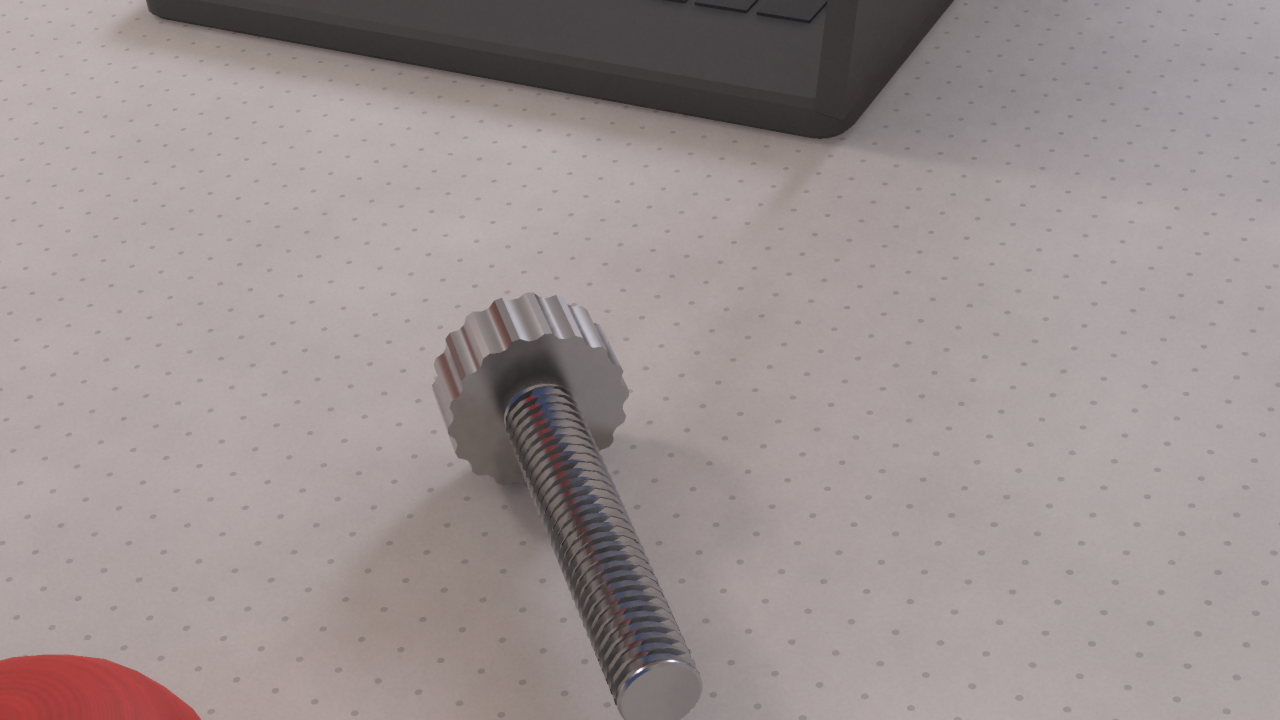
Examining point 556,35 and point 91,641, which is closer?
point 91,641

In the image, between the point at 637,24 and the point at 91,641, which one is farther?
the point at 637,24

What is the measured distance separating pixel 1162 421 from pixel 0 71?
36.0cm

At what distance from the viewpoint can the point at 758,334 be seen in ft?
1.56

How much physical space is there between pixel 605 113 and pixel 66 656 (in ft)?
0.88

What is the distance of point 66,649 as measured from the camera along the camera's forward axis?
0.41 metres

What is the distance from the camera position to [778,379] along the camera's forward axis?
461 millimetres

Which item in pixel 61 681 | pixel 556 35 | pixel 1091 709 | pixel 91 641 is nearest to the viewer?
pixel 61 681

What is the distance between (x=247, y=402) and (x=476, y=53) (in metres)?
0.15

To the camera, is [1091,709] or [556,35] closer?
[1091,709]

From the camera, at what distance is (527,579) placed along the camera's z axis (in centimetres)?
41.6

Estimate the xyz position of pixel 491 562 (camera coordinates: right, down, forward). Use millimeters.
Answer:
(-30, 41, 421)

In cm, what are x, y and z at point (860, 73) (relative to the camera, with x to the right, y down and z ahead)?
(5.6, -7.3, 53.3)

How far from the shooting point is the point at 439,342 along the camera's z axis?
1.588ft

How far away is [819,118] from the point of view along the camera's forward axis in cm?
53.6

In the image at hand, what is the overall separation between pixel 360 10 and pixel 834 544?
257mm

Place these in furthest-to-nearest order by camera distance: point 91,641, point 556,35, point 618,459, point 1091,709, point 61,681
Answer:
point 556,35 > point 618,459 > point 91,641 > point 1091,709 > point 61,681

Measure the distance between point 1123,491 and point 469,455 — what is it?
13.3 centimetres

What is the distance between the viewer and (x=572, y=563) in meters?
0.38

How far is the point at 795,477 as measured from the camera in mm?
434

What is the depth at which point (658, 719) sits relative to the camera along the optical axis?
363mm

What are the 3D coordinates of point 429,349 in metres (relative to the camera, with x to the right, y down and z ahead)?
(-0.049, -0.002, 0.482)

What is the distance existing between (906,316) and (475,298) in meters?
0.10
